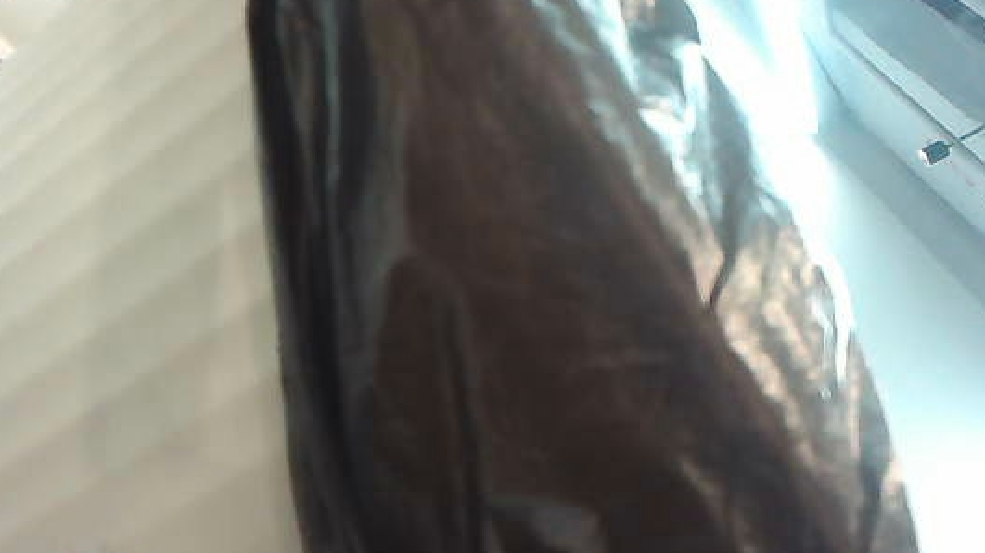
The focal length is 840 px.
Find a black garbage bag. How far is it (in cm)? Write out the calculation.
Position in the image: (594, 468)
Endpoints: (277, 285), (798, 235)
Apparent size = √((798 - 277)² + (285 - 235)²) = 523 px
Actual size ≈ 6.2 cm
Depth = focal length × actual size / apparent size = 840 × 6.2 / 523 = 10.0 cm
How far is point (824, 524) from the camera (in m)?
0.092
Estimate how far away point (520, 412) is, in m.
0.094
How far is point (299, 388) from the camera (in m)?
0.105
